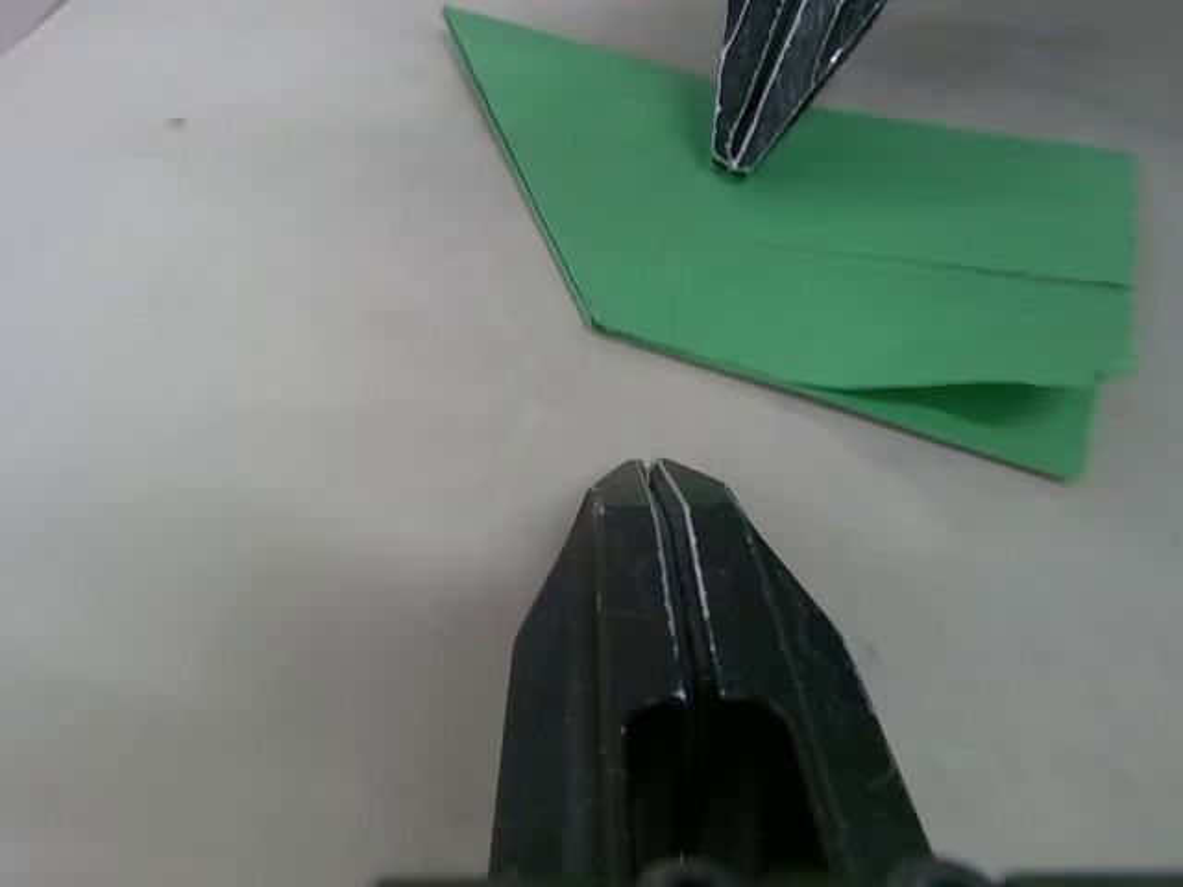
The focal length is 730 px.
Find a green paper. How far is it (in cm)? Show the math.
Position in the image: (897, 267)
Opposite edges: (526, 192), (1127, 322)
Apparent size = sqrt((1127 - 526)^2 + (322 - 192)^2) = 615 px
Real size ≈ 10.3 cm
Depth = focal length * real size / apparent size = 730 * 10.3 / 615 = 12.2 cm
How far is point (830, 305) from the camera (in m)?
0.12
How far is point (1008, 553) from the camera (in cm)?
9.6
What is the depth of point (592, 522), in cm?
7.7
